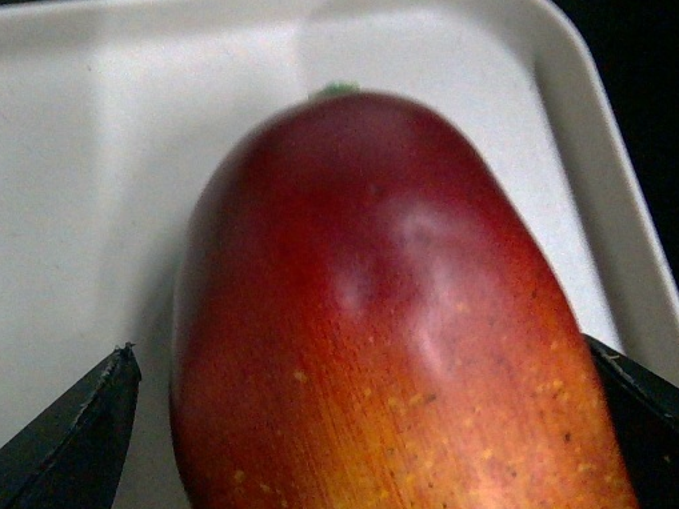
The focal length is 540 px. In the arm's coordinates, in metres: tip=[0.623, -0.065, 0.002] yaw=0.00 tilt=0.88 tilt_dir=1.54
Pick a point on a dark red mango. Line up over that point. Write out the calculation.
Dark red mango: pixel (398, 343)
Where the gripper would land: (351, 352)
Gap right in the picture ≈ 0.001 m
Gap up in the picture ≈ -0.003 m
Picture right, in the arm's axes = (cos(yaw), sin(yaw)) = (cos(0.00), sin(0.00)) = (1.000, 0.000)
Picture up, in the arm's axes = (-sin(yaw), cos(yaw)) = (0.000, 1.000)
Move = gap right × picture right + gap up × picture up = 0.001 × (1.000, 0.000) + (-0.003) × (0.000, 1.000) = (0.001, -0.003) m
New position = tip + move = (0.623, -0.065) + (0.001, -0.003) = (0.624, -0.068) m
Distance to move = √(0.001² + (-0.003)²) = 0.003 m
Lined up to begin with (within 0.02 m)? 0.003 < 0.02, so yes
